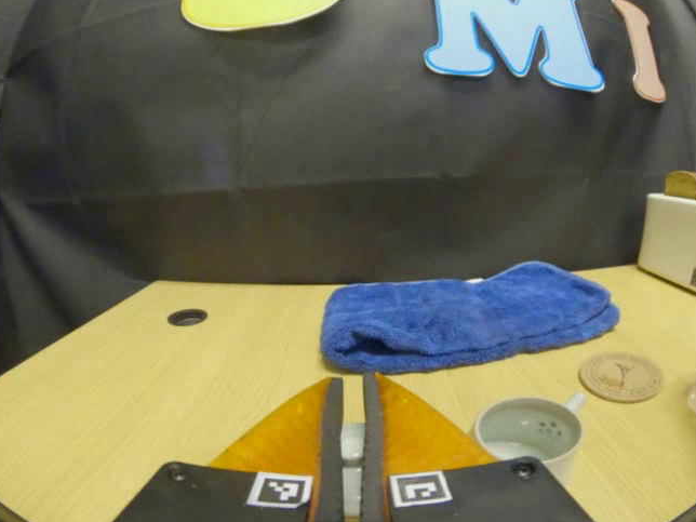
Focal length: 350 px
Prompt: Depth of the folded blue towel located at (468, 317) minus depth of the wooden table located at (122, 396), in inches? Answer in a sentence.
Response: The depth of the folded blue towel located at (468, 317) exceeds that of the wooden table located at (122, 396) by 4.0in.

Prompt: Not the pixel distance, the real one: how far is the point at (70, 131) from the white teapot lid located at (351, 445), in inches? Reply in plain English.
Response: Straight-line distance, the point at (70, 131) to the white teapot lid located at (351, 445): 29.0in.

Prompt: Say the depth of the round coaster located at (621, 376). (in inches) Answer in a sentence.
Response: Along the camera's viewing axis, the round coaster located at (621, 376) is 9.2in out.

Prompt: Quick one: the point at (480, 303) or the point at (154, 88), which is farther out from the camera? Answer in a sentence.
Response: Of the point at (154, 88) and the point at (480, 303), the more distant from the viewpoint is the point at (154, 88).

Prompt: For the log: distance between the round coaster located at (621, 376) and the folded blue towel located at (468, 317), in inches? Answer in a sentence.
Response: The actual distance between the round coaster located at (621, 376) and the folded blue towel located at (468, 317) is close to 7.4in.

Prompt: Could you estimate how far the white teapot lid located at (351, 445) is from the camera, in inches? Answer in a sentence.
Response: The range from the camera to the white teapot lid located at (351, 445) is 3.8in.

